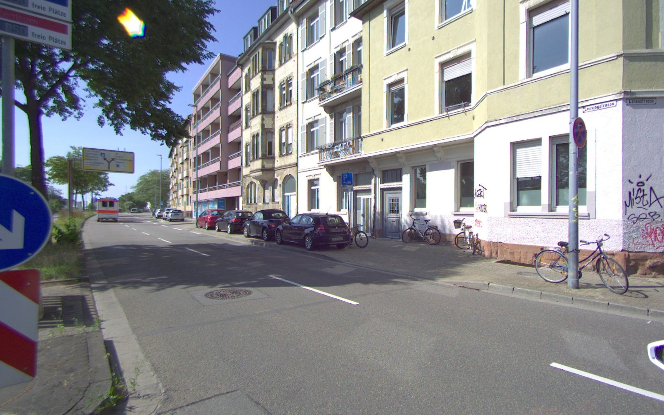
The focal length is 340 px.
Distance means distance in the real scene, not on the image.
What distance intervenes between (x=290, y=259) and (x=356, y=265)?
2119 mm

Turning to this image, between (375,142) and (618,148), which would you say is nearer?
(618,148)

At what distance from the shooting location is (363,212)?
18680 millimetres

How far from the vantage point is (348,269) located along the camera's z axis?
366 inches

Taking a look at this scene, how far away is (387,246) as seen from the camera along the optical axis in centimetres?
1344

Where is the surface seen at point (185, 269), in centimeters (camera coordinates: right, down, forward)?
(-377, 145, 865)

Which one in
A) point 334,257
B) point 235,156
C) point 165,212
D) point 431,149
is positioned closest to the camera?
point 334,257

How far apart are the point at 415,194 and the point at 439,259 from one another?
6.40 meters

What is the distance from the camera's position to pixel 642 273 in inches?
317

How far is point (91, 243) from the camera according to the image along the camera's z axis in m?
14.6

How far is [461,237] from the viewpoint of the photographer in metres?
12.6

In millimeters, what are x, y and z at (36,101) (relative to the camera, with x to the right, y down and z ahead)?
(-10627, -3713, 12123)

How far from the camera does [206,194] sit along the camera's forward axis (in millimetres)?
43596

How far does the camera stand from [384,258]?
36.1 feet

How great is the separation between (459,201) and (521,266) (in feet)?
18.2

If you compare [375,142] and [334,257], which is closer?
[334,257]

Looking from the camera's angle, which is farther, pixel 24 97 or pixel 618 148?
pixel 24 97

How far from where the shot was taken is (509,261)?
9.79 meters

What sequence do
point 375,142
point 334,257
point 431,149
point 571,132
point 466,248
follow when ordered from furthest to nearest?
point 375,142
point 431,149
point 466,248
point 334,257
point 571,132

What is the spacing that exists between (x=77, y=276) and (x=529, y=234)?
445 inches

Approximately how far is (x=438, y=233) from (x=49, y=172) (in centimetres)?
4924

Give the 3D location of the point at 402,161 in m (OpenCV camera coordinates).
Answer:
(3.17, -2.17, 15.90)

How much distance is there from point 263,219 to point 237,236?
8.98ft
